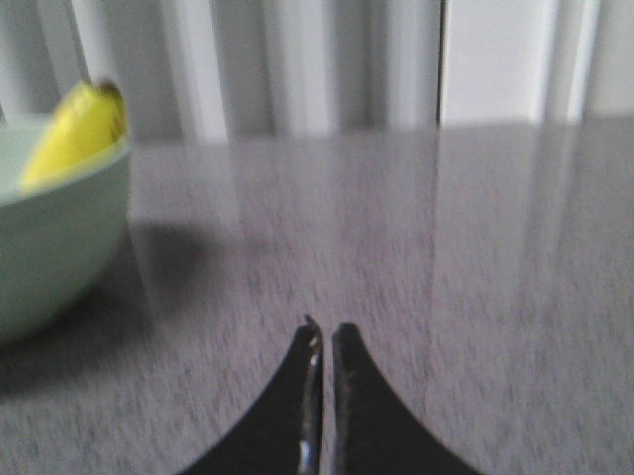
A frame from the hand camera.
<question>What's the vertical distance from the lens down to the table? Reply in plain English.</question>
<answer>It's 0.158 m up.</answer>
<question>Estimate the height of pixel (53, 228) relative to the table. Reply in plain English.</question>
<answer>Its height is 0.075 m.</answer>
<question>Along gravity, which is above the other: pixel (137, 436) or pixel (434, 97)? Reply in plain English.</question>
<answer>It's pixel (434, 97).</answer>
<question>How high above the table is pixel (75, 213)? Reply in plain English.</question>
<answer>Its height is 0.078 m.</answer>
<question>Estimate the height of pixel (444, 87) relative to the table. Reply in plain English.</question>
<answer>It's 0.047 m up.</answer>
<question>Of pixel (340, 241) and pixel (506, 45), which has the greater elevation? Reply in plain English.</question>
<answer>It's pixel (506, 45).</answer>
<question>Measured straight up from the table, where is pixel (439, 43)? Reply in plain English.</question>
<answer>Its height is 0.100 m.</answer>
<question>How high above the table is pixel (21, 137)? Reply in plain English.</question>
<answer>Its height is 0.084 m.</answer>
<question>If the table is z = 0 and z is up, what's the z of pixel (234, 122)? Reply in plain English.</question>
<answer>It's 0.016 m up.</answer>
